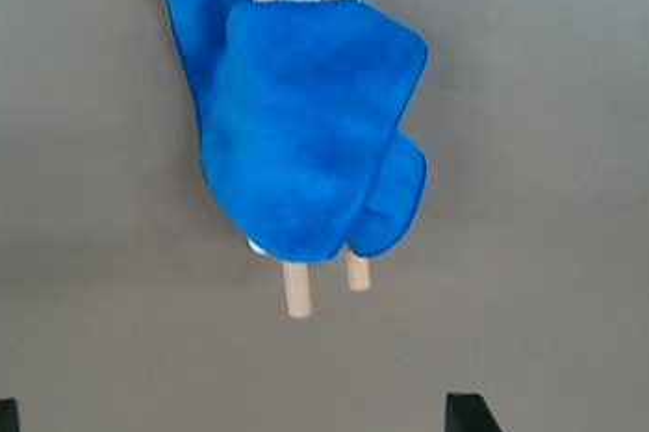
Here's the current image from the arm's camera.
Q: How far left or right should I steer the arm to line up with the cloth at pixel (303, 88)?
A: right 2.2 cm
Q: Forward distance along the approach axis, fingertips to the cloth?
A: 24.2 cm
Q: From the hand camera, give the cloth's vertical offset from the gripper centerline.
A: up 6.9 cm
